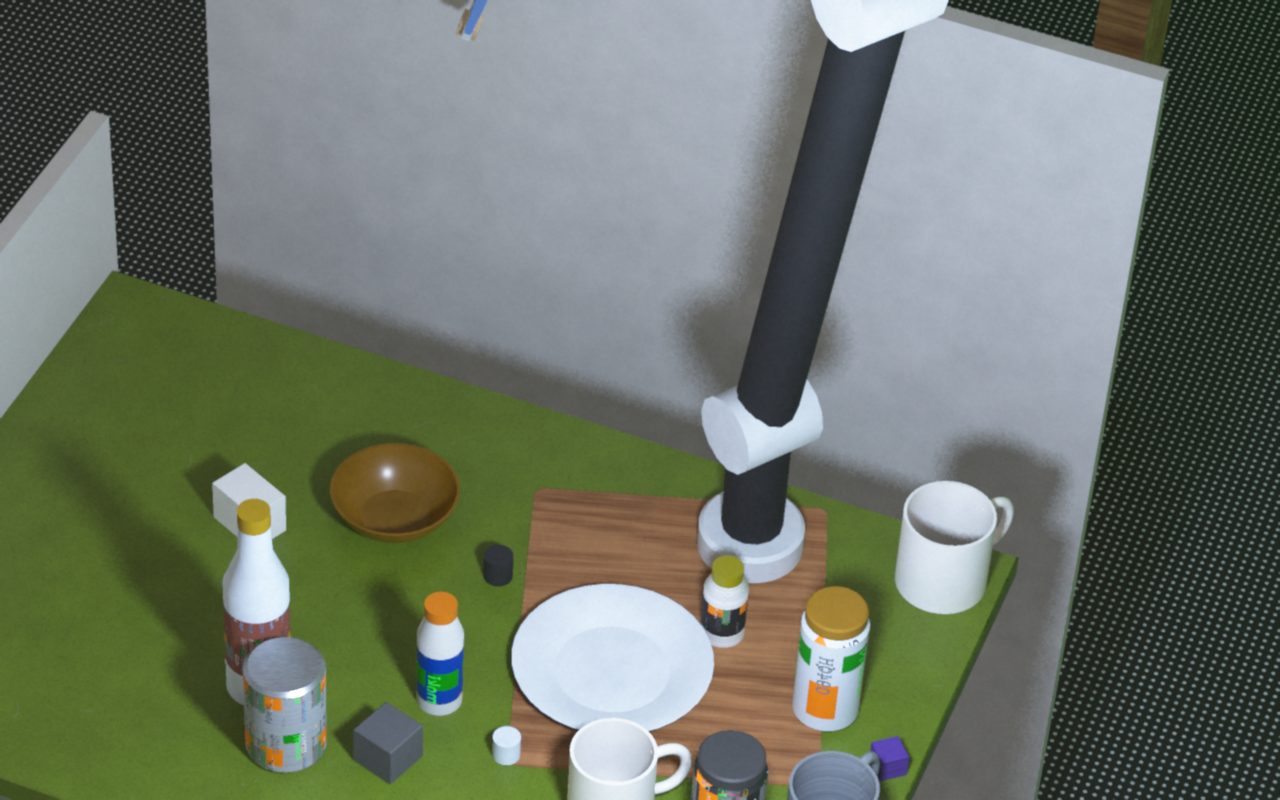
**Question:** What depth does the camera see the mug at [948, 545] at? Answer in m. Format: JSON
**Answer:** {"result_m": 3.83}

**Question:** I'd like the distance from the camera to the cube at [890, 758]. Answer in m. Format: JSON
**Answer:** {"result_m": 3.61}

**Question:** Less than 2.1 meters between the lens and the jar at [831, 659]? Format: JSON
**Answer:** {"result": false}

**Question:** Tell me how far into the scene the plate at [612, 657] sits, measured from the camera. Answer in m. Format: JSON
**Answer:** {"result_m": 3.71}

**Question:** What is the distance between the camera and point [839, 626]? Answer in m. Format: JSON
**Answer:** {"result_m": 3.57}

